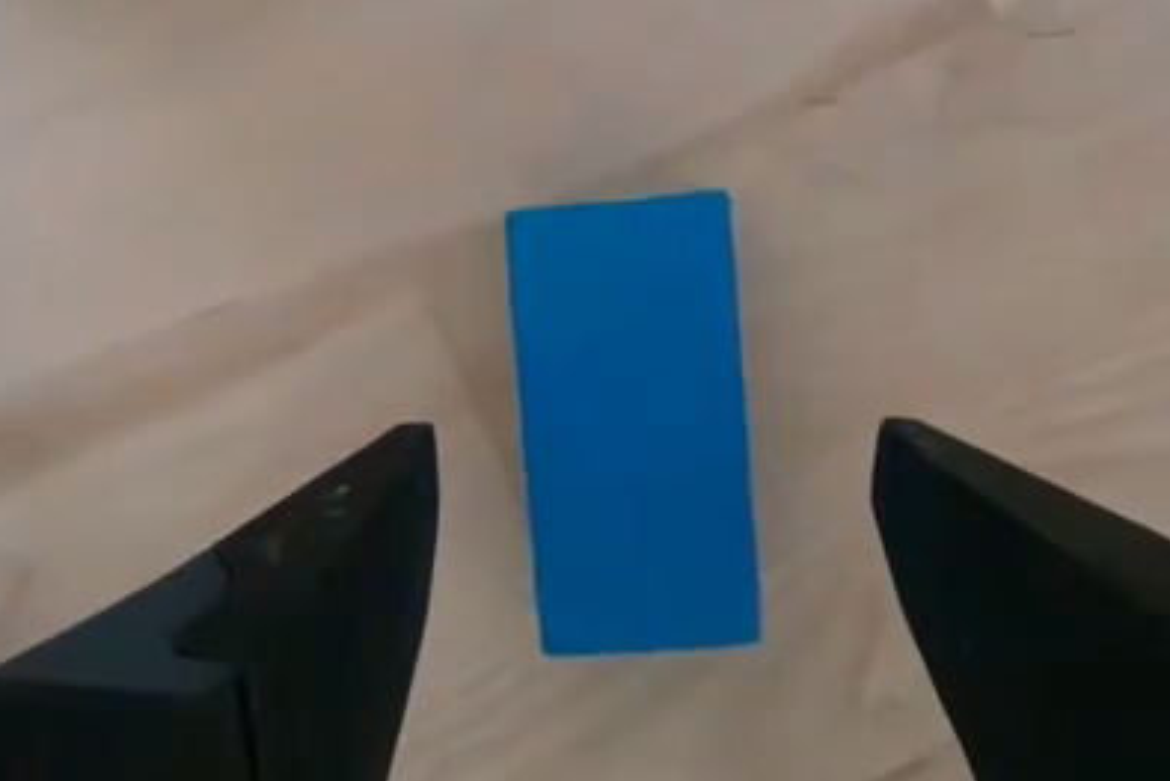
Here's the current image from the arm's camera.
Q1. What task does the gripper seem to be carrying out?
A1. It seems to be getting ready to pick up a blue block.

Q2. Estimate how far from the lens the blue brick @ (628, 420) is. No need to be exact.
A2. 12 cm

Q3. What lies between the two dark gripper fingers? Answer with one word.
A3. Block

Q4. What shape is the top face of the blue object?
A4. A rectangle

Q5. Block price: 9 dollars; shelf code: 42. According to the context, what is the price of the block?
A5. The block's price is 9 dollars.

